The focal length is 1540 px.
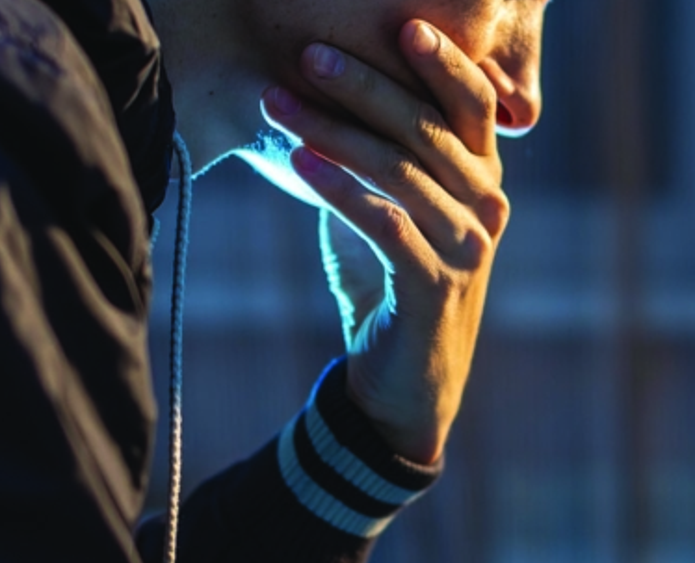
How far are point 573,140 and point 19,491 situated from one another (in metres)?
1.51

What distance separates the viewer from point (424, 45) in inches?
36.6

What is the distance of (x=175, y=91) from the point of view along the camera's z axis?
0.96 metres

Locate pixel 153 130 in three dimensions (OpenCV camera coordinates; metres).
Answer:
(-0.09, -0.07, 0.72)

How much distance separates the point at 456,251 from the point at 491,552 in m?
0.95

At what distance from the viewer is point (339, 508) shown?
104cm

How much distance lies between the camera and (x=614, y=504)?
190cm

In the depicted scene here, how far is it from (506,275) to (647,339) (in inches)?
7.7

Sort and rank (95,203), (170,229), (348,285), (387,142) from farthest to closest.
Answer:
(170,229)
(348,285)
(387,142)
(95,203)

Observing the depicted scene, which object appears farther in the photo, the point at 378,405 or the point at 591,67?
the point at 591,67

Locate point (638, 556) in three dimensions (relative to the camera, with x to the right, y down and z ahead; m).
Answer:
(0.36, 0.34, 1.89)

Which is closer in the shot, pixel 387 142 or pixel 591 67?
pixel 387 142

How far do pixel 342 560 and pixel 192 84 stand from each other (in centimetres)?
34

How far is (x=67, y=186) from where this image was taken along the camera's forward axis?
556 millimetres

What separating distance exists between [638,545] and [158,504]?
0.60 m

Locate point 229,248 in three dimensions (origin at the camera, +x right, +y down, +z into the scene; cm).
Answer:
(-14, -4, 191)

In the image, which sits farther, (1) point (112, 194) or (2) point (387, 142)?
(2) point (387, 142)

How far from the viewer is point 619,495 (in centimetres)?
189

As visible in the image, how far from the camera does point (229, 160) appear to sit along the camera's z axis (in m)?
1.90

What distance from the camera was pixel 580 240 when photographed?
1.92 meters

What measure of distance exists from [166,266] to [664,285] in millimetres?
621

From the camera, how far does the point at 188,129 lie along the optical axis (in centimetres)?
98

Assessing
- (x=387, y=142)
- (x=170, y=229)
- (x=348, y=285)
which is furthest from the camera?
(x=170, y=229)
